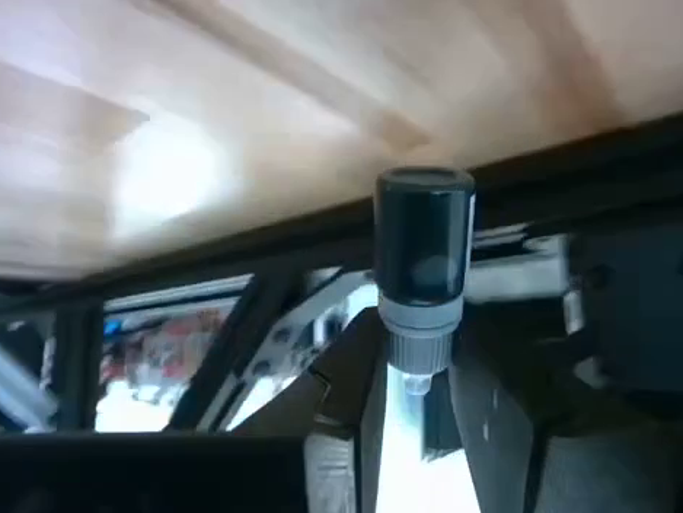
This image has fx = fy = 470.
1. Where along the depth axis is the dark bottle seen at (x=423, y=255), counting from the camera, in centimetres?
Somewhere near 8.5 cm.
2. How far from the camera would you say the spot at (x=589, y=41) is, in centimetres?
It's 8.6 cm away.
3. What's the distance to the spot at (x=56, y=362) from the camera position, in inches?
13.6 in from the camera.
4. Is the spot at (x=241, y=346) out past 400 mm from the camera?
No.
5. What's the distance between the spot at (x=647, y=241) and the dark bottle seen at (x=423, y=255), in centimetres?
Straight line: 6.3 cm.
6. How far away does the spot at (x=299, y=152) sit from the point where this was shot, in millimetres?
That's 138 mm.
